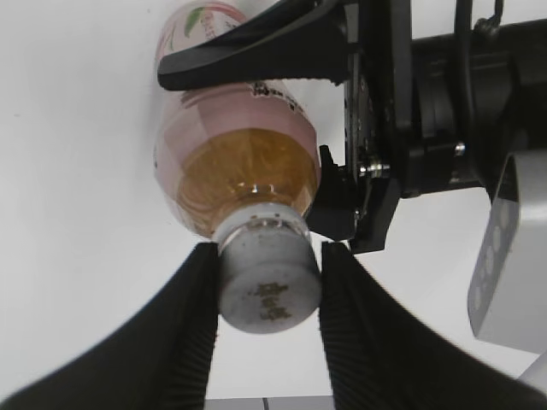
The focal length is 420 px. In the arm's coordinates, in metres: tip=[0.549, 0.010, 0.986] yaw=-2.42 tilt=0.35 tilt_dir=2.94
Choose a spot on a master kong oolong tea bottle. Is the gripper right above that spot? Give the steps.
Master kong oolong tea bottle: at (235, 175)
Where the gripper would land: (271, 277)
Gap right in the image ≈ -0.005 m
Gap up in the image ≈ 0.017 m
Image right, in the arm's axes = (cos(yaw), sin(yaw)) = (cos(-2.42), sin(-2.42)) = (-0.751, -0.661)
Image up, in the arm's axes = (-sin(yaw), cos(yaw)) = (0.661, -0.751)
Move = gap right · image right + gap up · image up = -0.005 · (-0.751, -0.661) + 0.017 · (0.661, -0.751) = (0.015, -0.009) m
New position = tip + move = (0.549, 0.010) + (0.015, -0.009) = (0.564, 0.001) m
Length of the move = √(0.015² + (-0.009)²) = 0.017 m
Lined up (within 0.02 m)? 0.017 < 0.02, so yes
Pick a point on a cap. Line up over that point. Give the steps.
Cap: at (269, 286)
Where the gripper would land: (271, 277)
Gap right in the image ≈ -0.004 m
Gap up in the image ≈ 0.011 m (as if seen from straight overhead; perspective puts the point's pixel below the landing spot)
Image right, in the arm's axes = (cos(yaw), sin(yaw)) = (cos(-2.42), sin(-2.42)) = (-0.751, -0.661)
Image up, in the arm's axes = (-sin(yaw), cos(yaw)) = (0.661, -0.751)
Move = gap right · image right + gap up · image up = -0.004 · (-0.751, -0.661) + 0.011 · (0.661, -0.751) = (0.010, -0.006) m
New position = tip + move = (0.549, 0.010) + (0.010, -0.006) = (0.559, 0.004) m
Length of the move = √(0.010² + (-0.006)²) = 0.012 m
Lined up to begin with (within 0.02 m)? 0.012 < 0.02, so yes
